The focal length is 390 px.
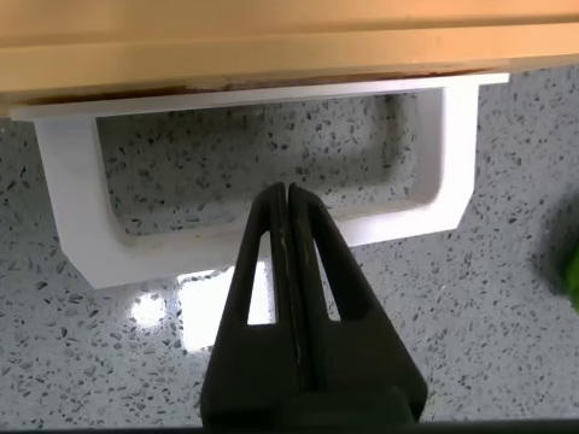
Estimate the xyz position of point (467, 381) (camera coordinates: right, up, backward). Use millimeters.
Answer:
(101, -94, -233)

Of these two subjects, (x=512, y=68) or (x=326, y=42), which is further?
(x=512, y=68)

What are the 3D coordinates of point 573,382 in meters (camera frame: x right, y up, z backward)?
(0.178, -0.105, -0.263)

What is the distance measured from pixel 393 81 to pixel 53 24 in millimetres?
90

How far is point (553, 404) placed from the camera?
261 millimetres

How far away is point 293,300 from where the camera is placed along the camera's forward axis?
8.3 centimetres

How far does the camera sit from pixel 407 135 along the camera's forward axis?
0.188 metres

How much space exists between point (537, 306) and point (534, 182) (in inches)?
2.93

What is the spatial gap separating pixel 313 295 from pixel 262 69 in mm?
49

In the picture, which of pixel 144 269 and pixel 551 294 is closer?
pixel 144 269

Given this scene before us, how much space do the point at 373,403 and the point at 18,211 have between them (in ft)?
0.473

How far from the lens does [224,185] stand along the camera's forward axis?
0.163 m

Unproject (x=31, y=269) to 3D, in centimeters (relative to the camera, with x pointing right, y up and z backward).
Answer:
(-10.2, -2.1, -14.4)

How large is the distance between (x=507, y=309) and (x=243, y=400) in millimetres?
214

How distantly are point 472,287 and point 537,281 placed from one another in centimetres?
4.5

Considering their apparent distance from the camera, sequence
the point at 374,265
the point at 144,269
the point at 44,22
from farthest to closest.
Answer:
the point at 374,265, the point at 144,269, the point at 44,22

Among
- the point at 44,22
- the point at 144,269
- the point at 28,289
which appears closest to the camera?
the point at 44,22

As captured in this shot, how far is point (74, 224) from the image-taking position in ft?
0.353

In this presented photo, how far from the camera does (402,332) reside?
0.210 metres

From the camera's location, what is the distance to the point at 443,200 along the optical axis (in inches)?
5.89

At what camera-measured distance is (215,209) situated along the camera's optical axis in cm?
16.4

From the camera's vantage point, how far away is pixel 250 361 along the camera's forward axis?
6.9cm

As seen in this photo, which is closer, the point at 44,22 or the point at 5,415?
the point at 44,22
